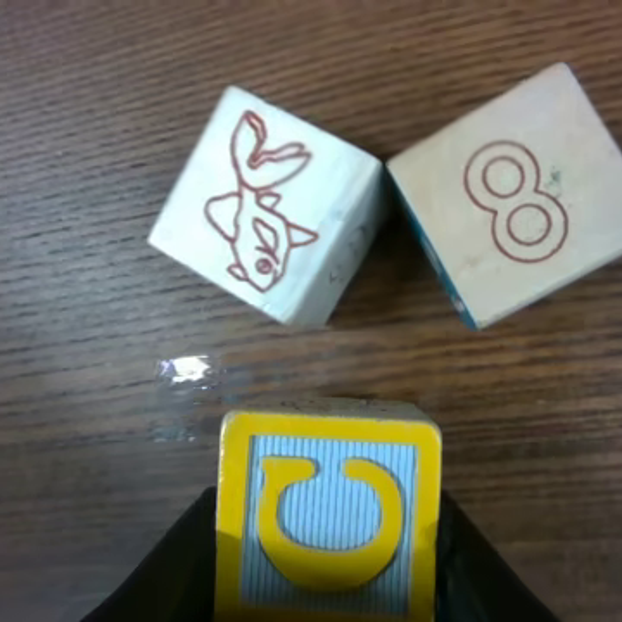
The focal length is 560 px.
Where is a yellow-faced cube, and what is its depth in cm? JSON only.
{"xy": [329, 460], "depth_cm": 7.3}
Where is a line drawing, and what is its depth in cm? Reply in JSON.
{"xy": [246, 216], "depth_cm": 9.1}
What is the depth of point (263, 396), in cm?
12.1
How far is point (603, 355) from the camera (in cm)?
10.7
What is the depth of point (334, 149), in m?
0.088
